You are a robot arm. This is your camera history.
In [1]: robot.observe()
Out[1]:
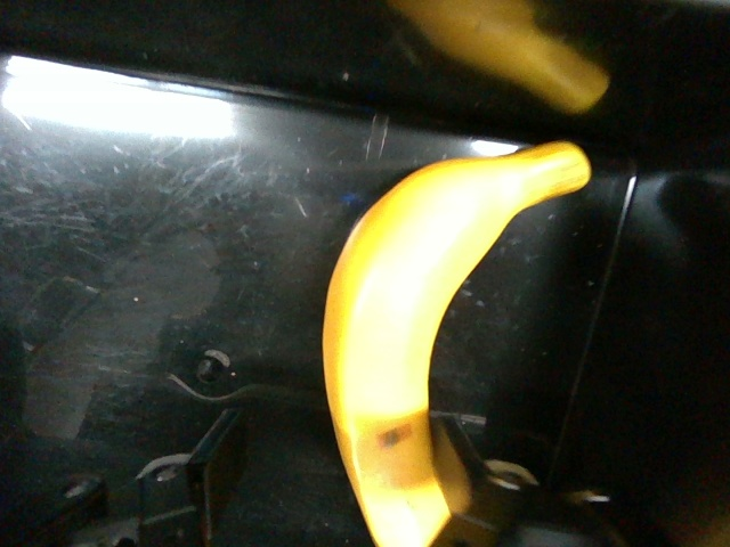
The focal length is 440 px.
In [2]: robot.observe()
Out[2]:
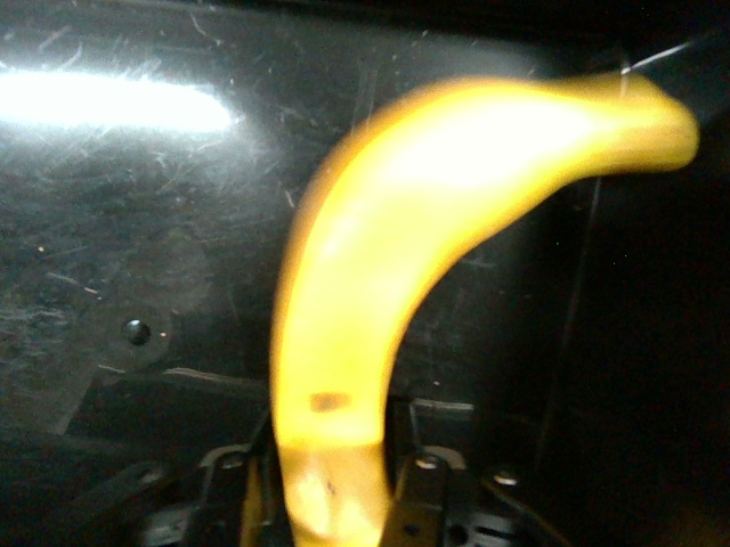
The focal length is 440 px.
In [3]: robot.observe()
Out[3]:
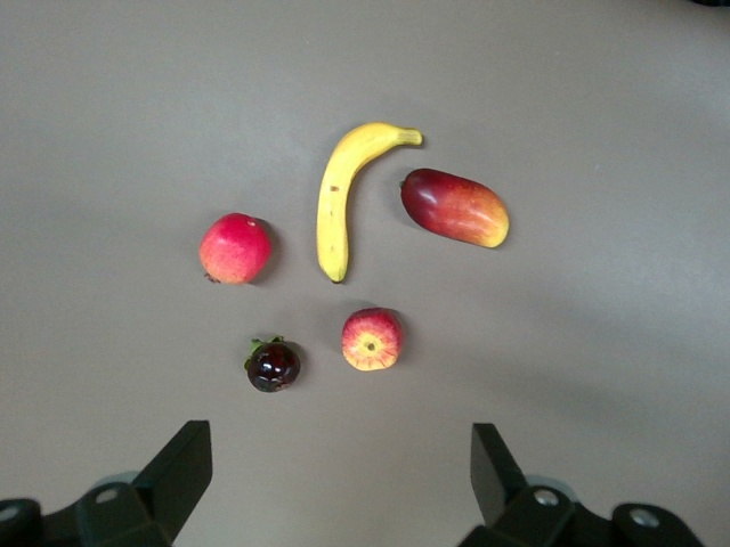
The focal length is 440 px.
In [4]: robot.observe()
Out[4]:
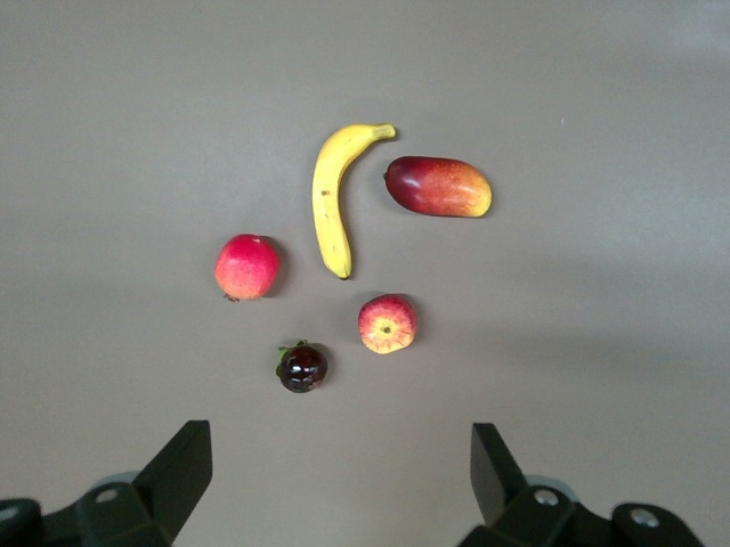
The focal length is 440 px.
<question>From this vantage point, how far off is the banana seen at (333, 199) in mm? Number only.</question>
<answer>520</answer>
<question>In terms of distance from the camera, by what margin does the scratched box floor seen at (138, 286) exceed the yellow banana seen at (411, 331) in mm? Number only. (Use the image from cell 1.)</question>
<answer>34</answer>
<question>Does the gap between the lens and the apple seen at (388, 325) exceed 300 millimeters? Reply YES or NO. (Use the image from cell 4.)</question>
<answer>YES</answer>
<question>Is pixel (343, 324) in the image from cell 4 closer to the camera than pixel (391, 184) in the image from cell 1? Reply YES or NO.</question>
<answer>NO</answer>
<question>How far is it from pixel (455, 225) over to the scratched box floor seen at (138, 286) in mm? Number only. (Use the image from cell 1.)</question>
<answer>123</answer>
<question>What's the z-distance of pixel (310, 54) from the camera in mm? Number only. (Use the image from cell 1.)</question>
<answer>115</answer>
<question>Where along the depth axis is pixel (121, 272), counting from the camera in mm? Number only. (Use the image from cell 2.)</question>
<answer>147</answer>
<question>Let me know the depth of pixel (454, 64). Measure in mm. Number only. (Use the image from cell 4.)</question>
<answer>513</answer>
